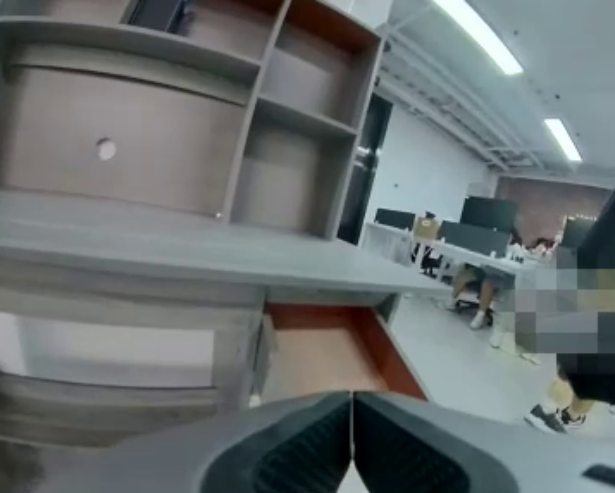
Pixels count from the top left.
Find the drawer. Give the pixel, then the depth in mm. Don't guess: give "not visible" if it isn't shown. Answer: 324,355, 297 mm
